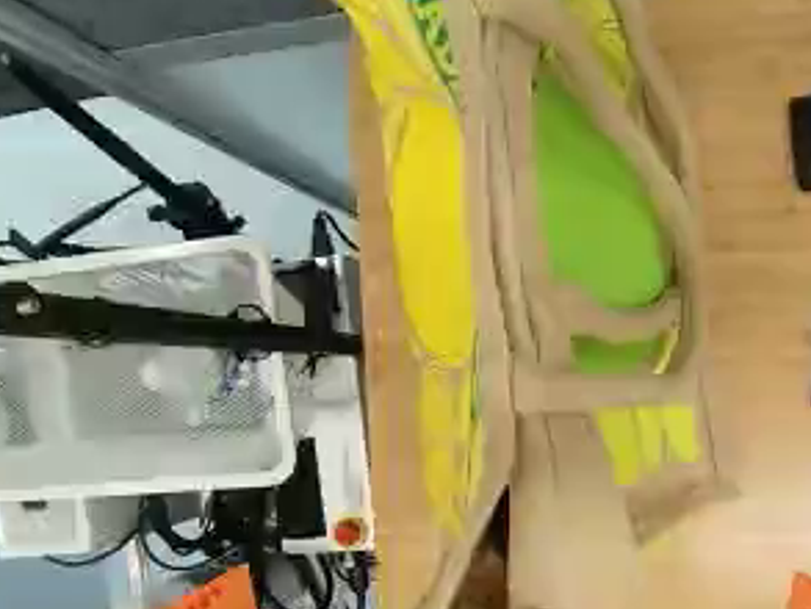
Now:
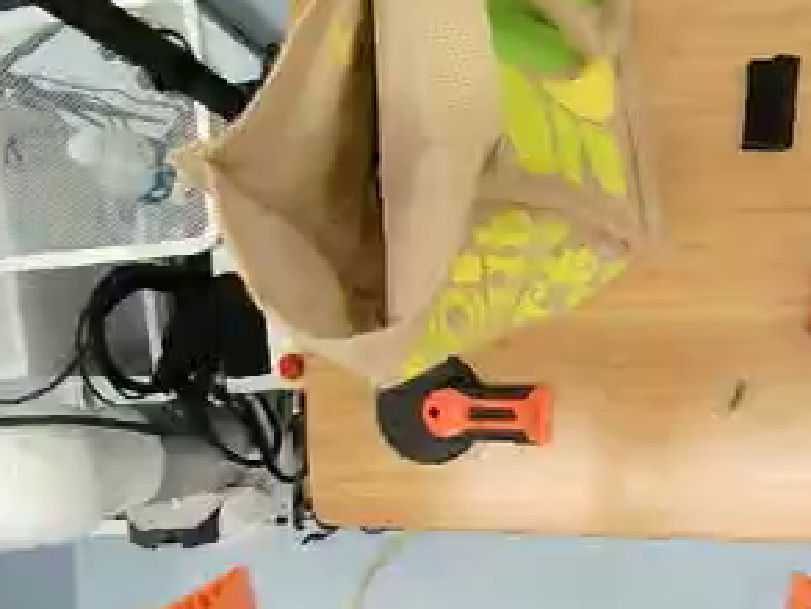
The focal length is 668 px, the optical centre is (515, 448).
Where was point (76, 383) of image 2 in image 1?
[133, 547]
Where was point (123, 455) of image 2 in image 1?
out of view
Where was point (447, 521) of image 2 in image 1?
out of view
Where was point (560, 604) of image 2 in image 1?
out of view
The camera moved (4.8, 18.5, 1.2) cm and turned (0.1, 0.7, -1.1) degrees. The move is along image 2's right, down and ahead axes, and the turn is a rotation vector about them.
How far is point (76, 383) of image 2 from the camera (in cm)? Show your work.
Same point in image 1: (133, 547)
Lens distortion: small
Corrected for the turn = (133, 547) rotated by (-0.1, -0.7, 1.1) degrees = (120, 541)
Disparity in y = 541 − 383 = 158 px
Pixels from centre = 541 − 448 = 93 px
Depth = (focal length × move down − pixels from centre × move ahead) / disparity = (668 × 18.5 − 93 × 1.2) / 158 = (12358 − 111.6) / 158 = 12246.4 / 158 = 77.5 cm
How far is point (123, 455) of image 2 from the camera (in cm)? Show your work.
Same point in image 1: out of view, so can't triangulate
Estimated depth ≈ 61.0 cm
